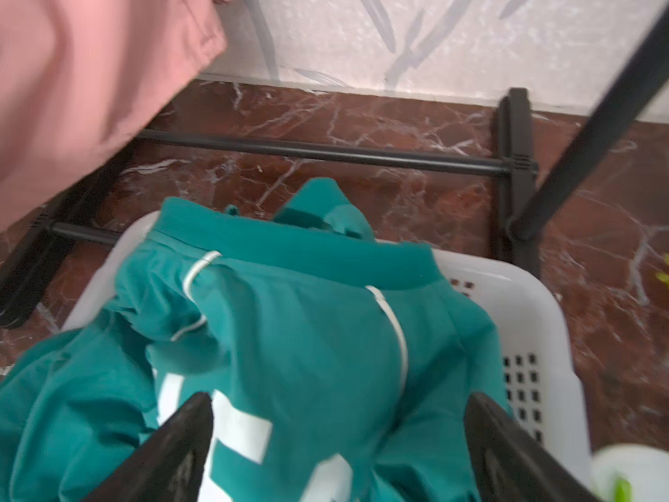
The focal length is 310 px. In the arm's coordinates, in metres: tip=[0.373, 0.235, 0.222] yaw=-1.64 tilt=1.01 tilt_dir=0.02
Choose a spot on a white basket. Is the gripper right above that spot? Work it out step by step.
White basket: at (543, 385)
Where the gripper would land: (357, 414)
Error right in the picture ≈ 0.109 m
Error up in the picture ≈ 0.016 m
Picture right, in the arm's axes = (cos(yaw), sin(yaw)) = (cos(-1.64), sin(-1.64)) = (-0.069, -0.998)
Picture up, in the arm's axes = (-sin(yaw), cos(yaw)) = (0.998, -0.069)
Move = error right × picture right + error up × picture up = 0.109 × (-0.069, -0.998) + 0.016 × (0.998, -0.069) = (0.008, -0.110) m
New position = tip + move = (0.373, 0.235) + (0.008, -0.110) = (0.381, 0.125) m
Length of the move = √(0.008² + (-0.110)²) = 0.110 m
Lined up (within 0.02 m)? 0.110 ≥ 0.02, so no
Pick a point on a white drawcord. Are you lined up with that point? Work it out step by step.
White drawcord: at (377, 294)
Where the gripper would land: (357, 414)
Error right in the picture ≈ 0.014 m
Error up in the picture ≈ 0.058 m
Picture right, in the arm's axes = (cos(yaw), sin(yaw)) = (cos(-1.64), sin(-1.64)) = (-0.069, -0.998)
Picture up, in the arm's axes = (-sin(yaw), cos(yaw)) = (0.998, -0.069)
Move = error right × picture right + error up × picture up = 0.014 × (-0.069, -0.998) + 0.058 × (0.998, -0.069) = (0.057, -0.018) m
New position = tip + move = (0.373, 0.235) + (0.057, -0.018) = (0.430, 0.217) m
Length of the move = √(0.057² + (-0.018)²) = 0.060 m
Lined up (within 0.02 m)? 0.060 ≥ 0.02, so no
